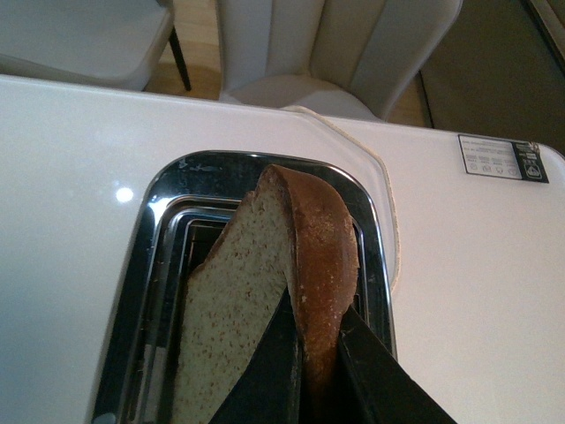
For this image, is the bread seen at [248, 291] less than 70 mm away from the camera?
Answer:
No
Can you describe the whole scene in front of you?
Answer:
I see a white table with a dark, shiny, rounded object on it, and a slice of bread with a brown crust held above that by my dark gripper. A thin pale cord curves across the table beside the dark object, and a small black-and-silver label is stuck near the table's corner. Light-coloured chairs stand beyond the far edge of the table.
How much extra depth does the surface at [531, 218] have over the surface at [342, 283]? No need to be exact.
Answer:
407 mm
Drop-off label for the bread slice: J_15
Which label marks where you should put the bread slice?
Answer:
The bread slice should go to J_15.
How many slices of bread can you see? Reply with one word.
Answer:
One
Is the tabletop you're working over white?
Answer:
Yes, the tabletop is white.
